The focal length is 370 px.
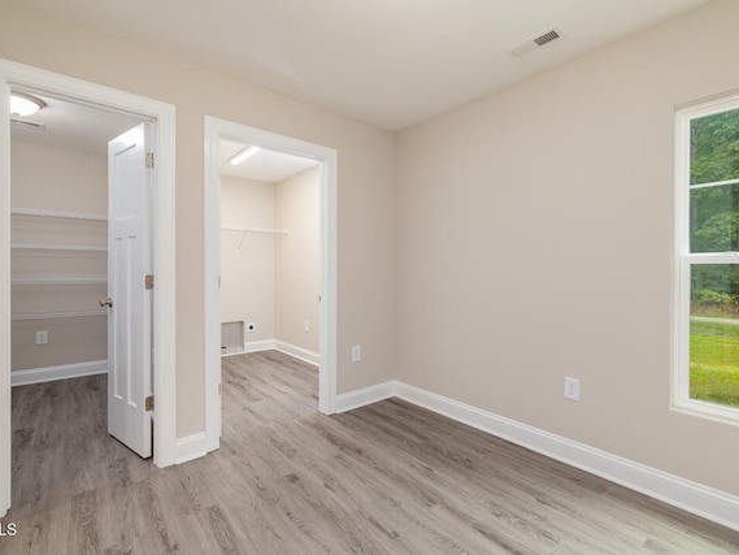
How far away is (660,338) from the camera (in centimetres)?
192

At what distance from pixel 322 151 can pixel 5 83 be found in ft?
5.98

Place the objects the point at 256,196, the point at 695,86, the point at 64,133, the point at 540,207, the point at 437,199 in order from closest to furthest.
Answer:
1. the point at 695,86
2. the point at 540,207
3. the point at 437,199
4. the point at 64,133
5. the point at 256,196

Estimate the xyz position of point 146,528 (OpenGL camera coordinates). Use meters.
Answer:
(-1.06, -1.19, -1.82)

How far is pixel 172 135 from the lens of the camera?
2.35 m

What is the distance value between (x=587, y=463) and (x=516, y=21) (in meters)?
2.57

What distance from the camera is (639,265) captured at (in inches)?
78.5

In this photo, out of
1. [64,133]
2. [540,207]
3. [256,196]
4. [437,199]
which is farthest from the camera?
[256,196]

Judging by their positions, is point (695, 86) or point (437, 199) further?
point (437, 199)

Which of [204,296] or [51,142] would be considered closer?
[204,296]

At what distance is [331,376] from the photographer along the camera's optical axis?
317 centimetres

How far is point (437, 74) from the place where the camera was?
2.49 m

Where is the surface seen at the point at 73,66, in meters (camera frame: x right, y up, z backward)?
(-1.58, 1.12, -2.06)

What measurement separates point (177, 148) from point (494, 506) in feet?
9.06

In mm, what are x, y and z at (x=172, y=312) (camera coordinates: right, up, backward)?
(-1213, -216, -2352)

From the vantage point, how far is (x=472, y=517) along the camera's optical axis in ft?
6.00

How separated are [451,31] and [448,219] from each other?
54.6 inches

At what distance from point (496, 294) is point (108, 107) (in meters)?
2.73

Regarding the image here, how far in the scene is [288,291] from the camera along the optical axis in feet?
17.5

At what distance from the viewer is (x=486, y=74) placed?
2.46m

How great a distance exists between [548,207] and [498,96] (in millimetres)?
938

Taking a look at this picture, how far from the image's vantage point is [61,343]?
439cm

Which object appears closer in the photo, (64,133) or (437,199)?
(437,199)
